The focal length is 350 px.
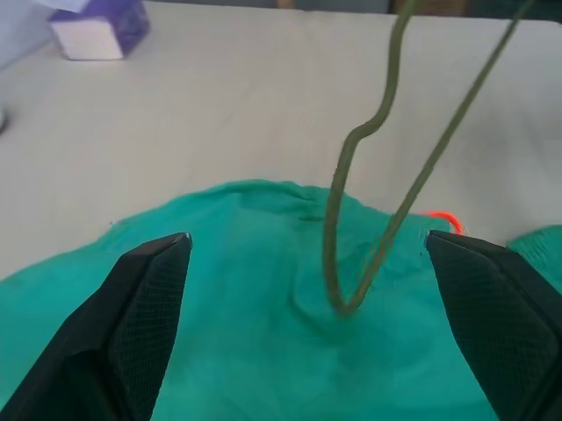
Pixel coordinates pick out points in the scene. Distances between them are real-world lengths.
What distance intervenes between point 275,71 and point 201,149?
17.0 cm

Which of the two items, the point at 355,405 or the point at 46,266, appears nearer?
the point at 355,405

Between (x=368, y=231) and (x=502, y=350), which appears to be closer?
(x=502, y=350)

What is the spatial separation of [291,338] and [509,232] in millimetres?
187

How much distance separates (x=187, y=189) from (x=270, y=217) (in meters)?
0.104

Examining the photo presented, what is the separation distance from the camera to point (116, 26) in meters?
0.469

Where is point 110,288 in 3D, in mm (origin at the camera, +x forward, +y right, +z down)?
(67, -33, 15)

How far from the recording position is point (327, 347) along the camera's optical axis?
17.5cm

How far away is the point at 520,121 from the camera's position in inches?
13.61

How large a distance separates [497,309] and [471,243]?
0.019 metres

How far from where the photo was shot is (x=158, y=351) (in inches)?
2.97

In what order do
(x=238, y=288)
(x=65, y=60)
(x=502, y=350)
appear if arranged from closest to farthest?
(x=502, y=350)
(x=238, y=288)
(x=65, y=60)

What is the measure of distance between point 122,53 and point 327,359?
19.85 inches

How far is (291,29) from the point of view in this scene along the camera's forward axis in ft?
1.730

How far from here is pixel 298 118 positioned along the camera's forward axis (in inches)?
14.49

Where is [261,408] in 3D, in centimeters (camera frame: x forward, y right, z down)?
(16.0, -0.9, 9.2)

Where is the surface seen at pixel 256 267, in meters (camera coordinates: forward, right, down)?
(0.224, -0.016, 0.035)

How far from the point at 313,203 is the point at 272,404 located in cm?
14.0

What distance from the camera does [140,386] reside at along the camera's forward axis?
0.217 feet

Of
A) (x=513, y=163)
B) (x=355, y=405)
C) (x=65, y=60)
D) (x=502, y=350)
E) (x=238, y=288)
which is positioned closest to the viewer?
(x=502, y=350)

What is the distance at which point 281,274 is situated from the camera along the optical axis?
0.214 meters

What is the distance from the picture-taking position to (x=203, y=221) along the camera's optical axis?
0.830 ft

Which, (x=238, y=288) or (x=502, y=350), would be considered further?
(x=238, y=288)
